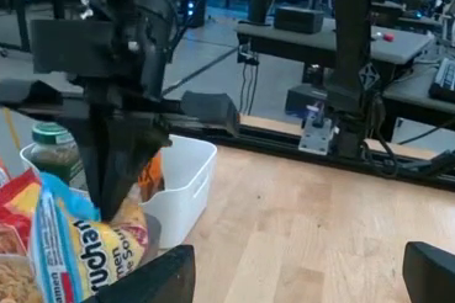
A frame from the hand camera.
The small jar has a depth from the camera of 42 centimeters.
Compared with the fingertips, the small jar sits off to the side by 23 centimeters left.
